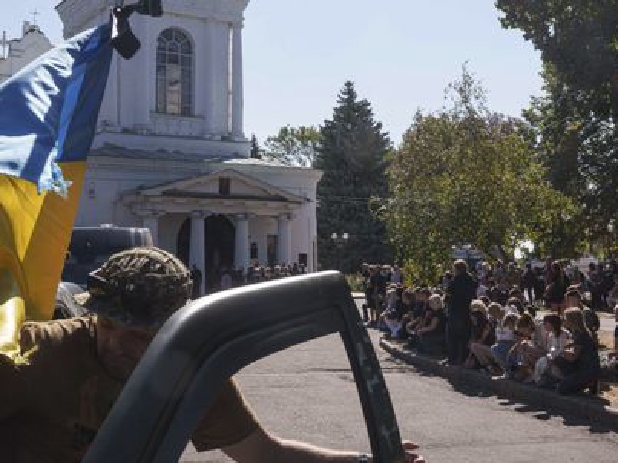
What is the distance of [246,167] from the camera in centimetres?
4454

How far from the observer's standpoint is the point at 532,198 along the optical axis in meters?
25.5

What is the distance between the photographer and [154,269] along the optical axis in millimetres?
2486

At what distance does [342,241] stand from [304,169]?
36.7 feet

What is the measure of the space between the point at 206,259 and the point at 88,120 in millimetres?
40660

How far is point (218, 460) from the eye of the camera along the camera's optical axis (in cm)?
278

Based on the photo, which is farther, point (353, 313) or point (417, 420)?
point (417, 420)

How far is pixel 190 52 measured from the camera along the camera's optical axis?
45.2 metres

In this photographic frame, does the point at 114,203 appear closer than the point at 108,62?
No

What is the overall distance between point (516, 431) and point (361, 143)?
53313mm

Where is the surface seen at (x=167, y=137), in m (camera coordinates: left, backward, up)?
(6.72, -43.68, 4.53)

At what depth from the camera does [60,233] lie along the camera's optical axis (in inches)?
120

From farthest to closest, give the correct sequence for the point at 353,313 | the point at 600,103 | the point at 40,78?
the point at 600,103 → the point at 40,78 → the point at 353,313

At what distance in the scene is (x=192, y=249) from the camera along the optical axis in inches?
1630

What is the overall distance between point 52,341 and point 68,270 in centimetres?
1223

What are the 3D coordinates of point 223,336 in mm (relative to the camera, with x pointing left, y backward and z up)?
(157, -1700, -193)

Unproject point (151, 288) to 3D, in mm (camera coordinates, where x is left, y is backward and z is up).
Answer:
(420, -2463, -152)

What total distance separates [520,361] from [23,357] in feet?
38.3

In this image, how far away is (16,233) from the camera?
271 cm

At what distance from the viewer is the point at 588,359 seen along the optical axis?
11.6 metres

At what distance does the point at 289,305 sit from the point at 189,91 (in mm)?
44277

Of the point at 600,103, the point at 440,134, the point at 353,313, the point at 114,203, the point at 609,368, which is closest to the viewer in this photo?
the point at 353,313

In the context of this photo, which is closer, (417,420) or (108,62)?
(108,62)
